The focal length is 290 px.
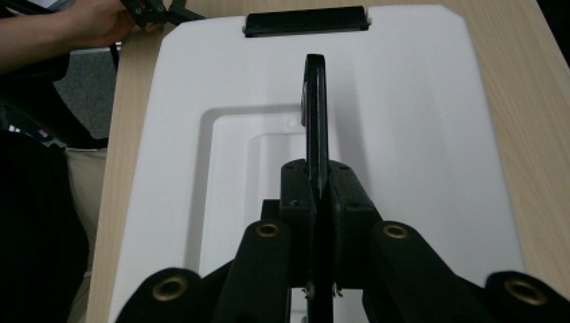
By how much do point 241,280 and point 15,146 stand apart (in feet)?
1.825

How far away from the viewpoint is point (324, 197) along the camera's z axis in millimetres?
93

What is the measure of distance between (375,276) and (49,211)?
0.467 metres

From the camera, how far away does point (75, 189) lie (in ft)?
1.436

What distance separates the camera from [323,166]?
96 millimetres

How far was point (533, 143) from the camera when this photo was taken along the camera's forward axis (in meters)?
0.342

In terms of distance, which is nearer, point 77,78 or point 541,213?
point 541,213

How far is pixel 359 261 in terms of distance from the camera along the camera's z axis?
0.249 ft

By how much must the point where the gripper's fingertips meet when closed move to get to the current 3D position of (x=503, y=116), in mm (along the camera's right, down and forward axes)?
(259, -62, 243)

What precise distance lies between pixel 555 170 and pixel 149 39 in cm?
55.3

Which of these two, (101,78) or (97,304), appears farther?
(101,78)

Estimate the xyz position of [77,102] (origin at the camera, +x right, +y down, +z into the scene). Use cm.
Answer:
(-85.0, -23.9, 118.9)

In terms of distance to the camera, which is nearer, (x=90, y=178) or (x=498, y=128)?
(x=498, y=128)

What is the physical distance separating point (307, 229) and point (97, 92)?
1.399 metres

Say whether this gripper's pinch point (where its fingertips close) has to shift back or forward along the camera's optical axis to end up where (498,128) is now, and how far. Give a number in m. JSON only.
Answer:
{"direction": "forward", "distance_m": 0.238}

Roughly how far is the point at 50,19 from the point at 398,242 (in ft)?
1.614

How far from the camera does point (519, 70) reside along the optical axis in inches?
14.74

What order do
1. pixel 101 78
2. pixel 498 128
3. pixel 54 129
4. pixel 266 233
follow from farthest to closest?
pixel 101 78 → pixel 54 129 → pixel 498 128 → pixel 266 233

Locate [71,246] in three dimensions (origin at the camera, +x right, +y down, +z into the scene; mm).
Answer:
(-294, 119, 401)

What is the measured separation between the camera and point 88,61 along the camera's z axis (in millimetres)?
1256

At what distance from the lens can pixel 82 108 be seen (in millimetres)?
1179

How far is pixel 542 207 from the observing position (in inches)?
12.51

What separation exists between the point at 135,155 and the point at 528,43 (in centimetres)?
53.7

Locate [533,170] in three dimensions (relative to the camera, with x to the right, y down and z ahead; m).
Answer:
(0.284, 0.010, 0.332)

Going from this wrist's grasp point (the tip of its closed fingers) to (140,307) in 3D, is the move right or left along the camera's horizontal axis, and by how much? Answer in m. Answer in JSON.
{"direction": "left", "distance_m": 0.034}

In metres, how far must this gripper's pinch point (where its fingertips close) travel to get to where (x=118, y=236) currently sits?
0.312

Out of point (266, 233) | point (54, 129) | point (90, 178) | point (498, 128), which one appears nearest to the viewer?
point (266, 233)
